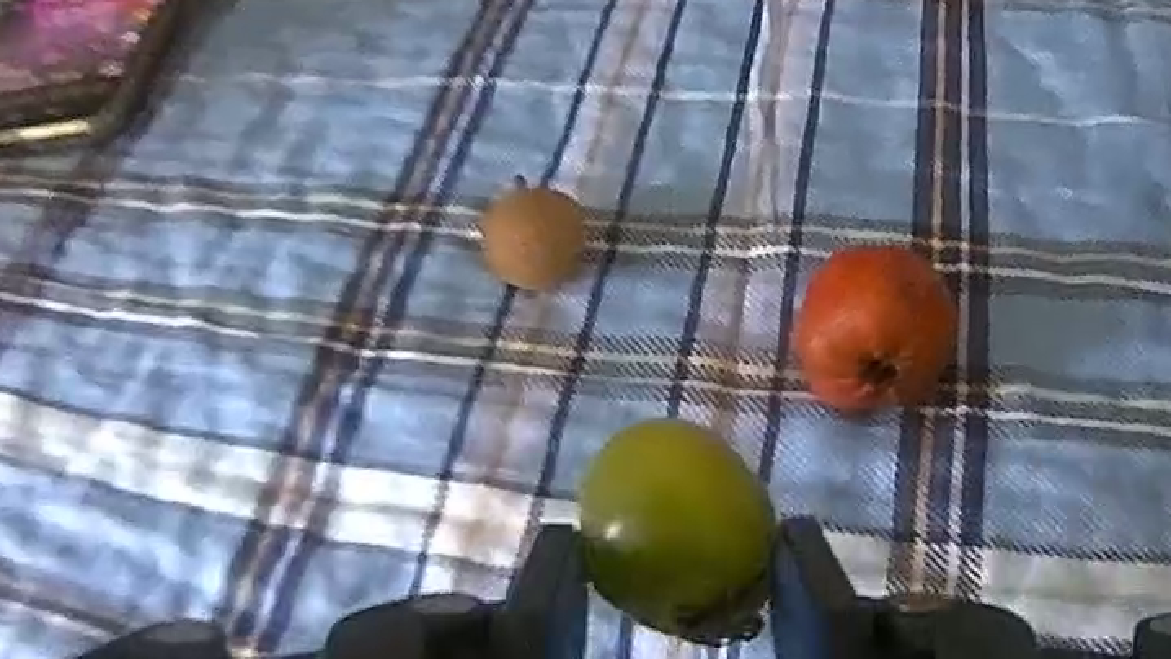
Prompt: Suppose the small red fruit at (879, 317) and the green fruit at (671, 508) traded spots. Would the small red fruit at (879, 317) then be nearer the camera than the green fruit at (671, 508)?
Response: yes

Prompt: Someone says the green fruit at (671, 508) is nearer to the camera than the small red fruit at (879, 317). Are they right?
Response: yes

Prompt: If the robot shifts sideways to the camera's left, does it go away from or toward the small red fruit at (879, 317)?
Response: away from

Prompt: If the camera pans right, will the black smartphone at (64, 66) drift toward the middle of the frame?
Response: no

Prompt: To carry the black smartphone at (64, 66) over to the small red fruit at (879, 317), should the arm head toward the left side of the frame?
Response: no

